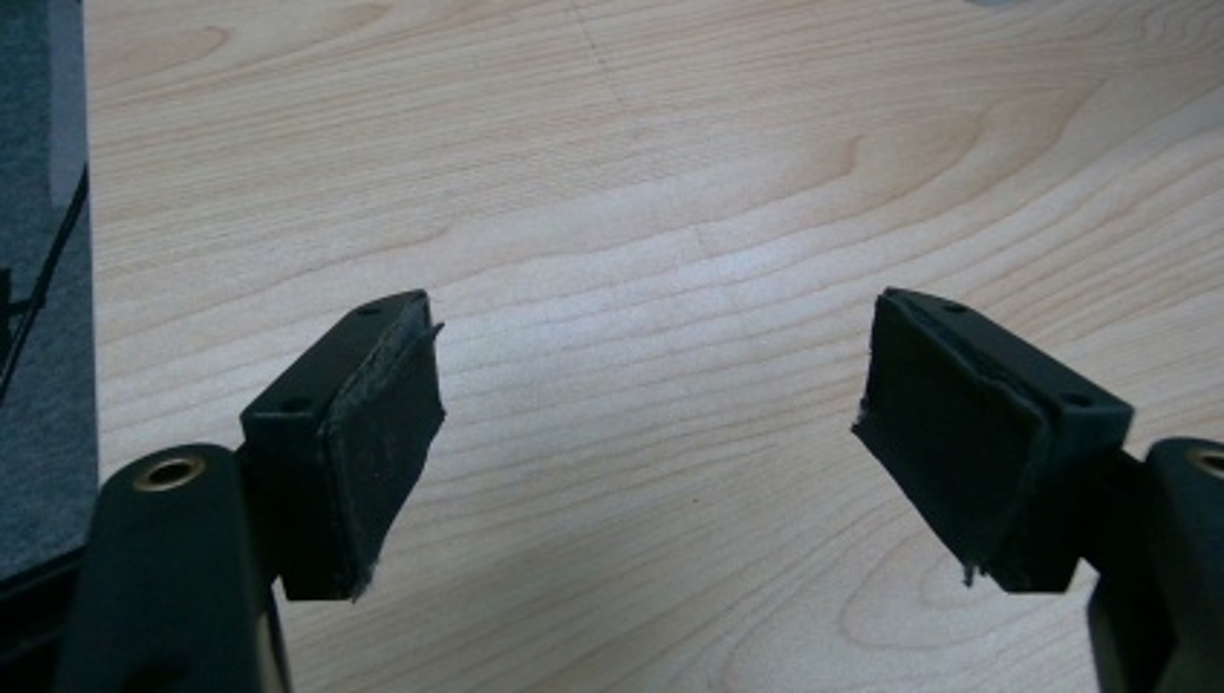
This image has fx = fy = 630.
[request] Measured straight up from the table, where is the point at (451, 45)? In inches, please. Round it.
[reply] approx. 0 in
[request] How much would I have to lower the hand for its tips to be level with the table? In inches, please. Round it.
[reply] approx. 2 in
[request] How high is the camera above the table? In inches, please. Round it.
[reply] approx. 6 in
